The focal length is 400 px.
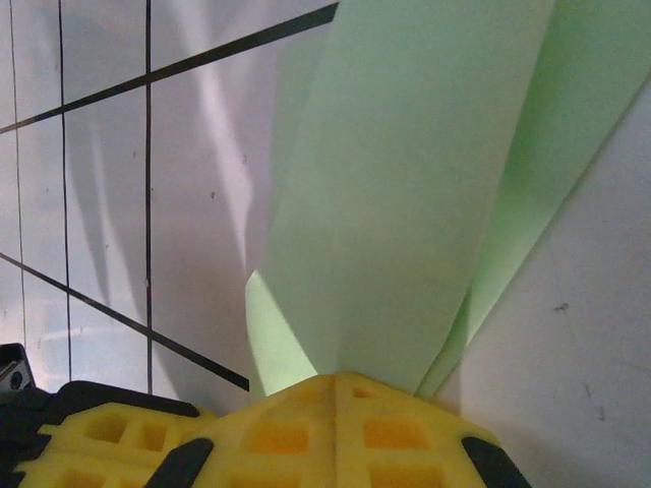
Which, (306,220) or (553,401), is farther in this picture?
(306,220)

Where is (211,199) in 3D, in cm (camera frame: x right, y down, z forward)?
(-3.7, -1.6, 12.9)

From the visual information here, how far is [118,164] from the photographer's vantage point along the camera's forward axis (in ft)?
0.570

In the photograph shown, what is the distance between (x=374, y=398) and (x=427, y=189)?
0.137 feet

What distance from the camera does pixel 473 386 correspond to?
0.249 ft

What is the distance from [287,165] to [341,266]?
3.2 centimetres

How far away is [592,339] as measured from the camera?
63 mm

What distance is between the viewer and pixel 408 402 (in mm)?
75

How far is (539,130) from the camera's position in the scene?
0.066 metres

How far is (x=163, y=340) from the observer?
0.512ft

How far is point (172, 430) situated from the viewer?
0.114 meters

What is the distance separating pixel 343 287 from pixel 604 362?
50 millimetres

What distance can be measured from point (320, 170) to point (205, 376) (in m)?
0.086

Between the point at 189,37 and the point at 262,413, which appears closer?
the point at 262,413

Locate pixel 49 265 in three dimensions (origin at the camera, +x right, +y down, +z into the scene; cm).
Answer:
(-17.3, 1.1, 24.9)

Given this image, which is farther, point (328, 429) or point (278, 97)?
point (278, 97)

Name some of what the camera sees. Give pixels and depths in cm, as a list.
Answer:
- paper [407,183]: 8.0 cm

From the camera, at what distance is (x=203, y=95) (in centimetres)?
12.8
